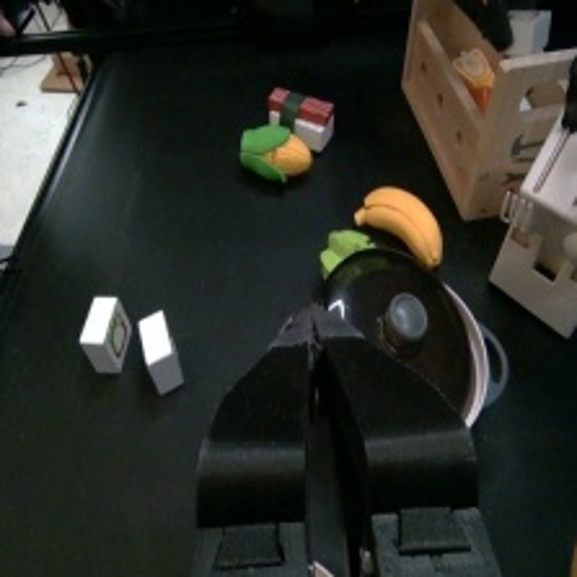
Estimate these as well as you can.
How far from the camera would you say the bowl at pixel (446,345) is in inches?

Roughly 12.0 inches.

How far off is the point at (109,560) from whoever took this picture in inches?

Close to 11.2 inches.

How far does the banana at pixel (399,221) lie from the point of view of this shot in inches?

Approximately 15.6 inches.

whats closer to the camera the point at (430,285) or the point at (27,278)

The point at (430,285) sits closer.

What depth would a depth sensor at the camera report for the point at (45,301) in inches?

The depth is 15.8 inches.

